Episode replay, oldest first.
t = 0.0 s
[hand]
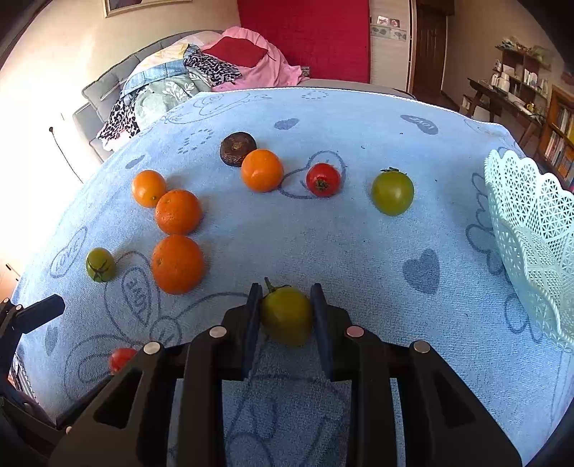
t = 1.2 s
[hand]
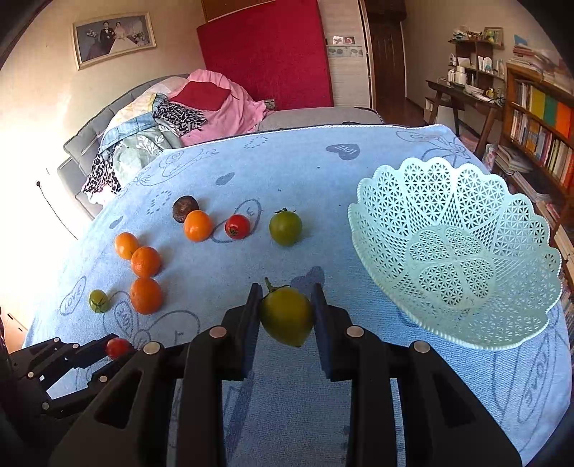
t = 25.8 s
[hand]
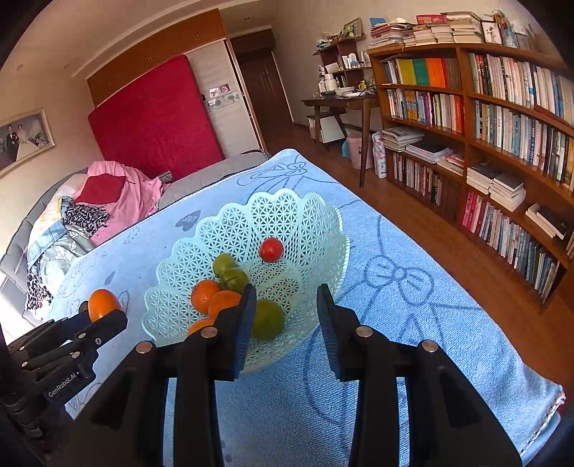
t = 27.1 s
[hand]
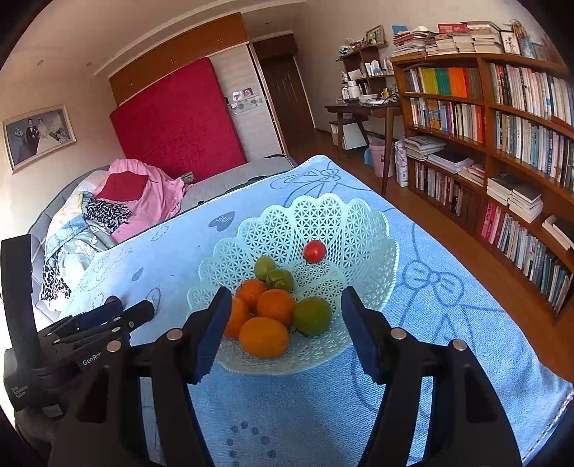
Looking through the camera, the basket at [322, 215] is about 273 mm away.
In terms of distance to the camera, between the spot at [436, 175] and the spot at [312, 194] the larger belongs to the spot at [436, 175].
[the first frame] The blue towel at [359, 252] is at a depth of 147 mm.
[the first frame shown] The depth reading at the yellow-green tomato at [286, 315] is 100 mm.
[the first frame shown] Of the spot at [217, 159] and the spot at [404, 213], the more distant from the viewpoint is the spot at [217, 159].
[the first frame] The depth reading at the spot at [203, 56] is 1019 mm.
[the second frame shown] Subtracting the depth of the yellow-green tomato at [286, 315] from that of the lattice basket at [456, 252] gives 69 mm.
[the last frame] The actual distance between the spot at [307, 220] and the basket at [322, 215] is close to 23 mm.
